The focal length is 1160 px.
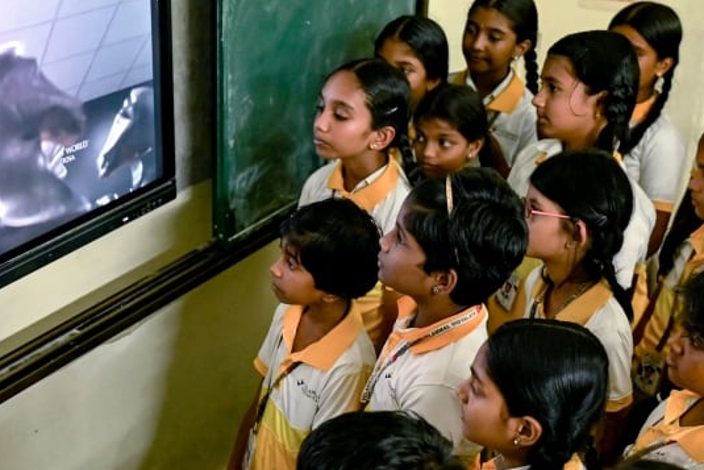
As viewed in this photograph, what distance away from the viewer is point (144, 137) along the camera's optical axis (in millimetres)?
2630

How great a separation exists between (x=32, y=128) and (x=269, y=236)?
3.51 ft

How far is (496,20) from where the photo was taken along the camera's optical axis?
3.60m

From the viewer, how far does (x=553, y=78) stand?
10.4 ft

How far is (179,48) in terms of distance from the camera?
2.77 meters

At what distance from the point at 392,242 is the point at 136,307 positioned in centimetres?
74

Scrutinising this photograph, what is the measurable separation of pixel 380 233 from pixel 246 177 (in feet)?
2.02

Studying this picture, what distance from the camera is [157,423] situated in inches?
120

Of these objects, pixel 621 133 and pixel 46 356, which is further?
pixel 621 133

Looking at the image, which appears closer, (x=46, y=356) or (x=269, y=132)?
(x=46, y=356)

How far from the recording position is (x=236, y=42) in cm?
288

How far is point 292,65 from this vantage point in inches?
125

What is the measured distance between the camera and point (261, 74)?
9.92ft

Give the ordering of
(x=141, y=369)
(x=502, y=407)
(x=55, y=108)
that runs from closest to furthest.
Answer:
(x=502, y=407) → (x=55, y=108) → (x=141, y=369)

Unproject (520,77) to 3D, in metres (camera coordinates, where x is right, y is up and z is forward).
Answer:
(0.58, 0.55, 4.16)

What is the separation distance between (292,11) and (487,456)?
58.5 inches

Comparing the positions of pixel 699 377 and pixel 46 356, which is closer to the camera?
pixel 699 377

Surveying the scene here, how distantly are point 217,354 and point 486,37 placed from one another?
1284mm

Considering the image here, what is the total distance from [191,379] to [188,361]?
0.21 feet

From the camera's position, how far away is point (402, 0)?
369 cm

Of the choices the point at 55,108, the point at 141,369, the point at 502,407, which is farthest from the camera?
the point at 141,369

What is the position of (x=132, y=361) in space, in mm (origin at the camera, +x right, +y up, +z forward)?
(-556, -320, 2877)

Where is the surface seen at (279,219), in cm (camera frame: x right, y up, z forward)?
(-21, 4, 329)
